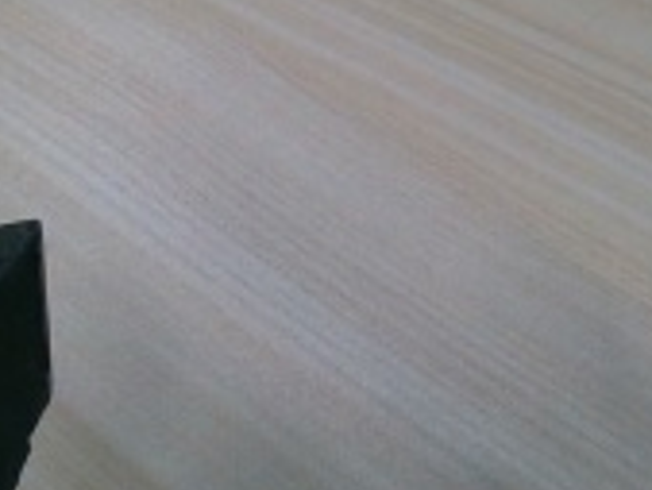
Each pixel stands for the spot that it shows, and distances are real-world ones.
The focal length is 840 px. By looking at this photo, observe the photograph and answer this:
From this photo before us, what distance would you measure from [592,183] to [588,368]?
3.8 centimetres

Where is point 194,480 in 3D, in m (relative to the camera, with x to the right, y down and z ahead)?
(-0.019, 0.035, 0.124)

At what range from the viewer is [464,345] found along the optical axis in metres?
0.14

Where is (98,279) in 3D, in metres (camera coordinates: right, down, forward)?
(-0.038, 0.006, 0.139)

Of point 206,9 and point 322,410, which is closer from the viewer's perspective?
point 322,410

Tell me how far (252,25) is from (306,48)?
13 mm

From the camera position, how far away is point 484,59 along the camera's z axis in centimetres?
17.1

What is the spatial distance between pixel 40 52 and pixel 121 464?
3.35 inches

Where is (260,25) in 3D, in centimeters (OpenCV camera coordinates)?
(-1.4, -4.6, 17.1)

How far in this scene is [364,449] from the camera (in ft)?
0.42

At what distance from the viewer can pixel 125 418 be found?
12.8 cm

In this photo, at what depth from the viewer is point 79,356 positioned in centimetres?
13.2

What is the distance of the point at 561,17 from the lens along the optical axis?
0.18m

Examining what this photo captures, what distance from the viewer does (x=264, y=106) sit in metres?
0.16

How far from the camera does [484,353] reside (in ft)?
0.45

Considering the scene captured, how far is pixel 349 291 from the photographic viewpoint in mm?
142

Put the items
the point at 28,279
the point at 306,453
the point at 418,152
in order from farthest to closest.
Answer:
the point at 418,152
the point at 306,453
the point at 28,279

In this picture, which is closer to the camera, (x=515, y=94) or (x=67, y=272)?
(x=67, y=272)

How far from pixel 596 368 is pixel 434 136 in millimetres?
51

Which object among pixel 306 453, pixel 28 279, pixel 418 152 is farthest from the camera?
pixel 418 152

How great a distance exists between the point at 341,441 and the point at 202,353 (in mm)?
26
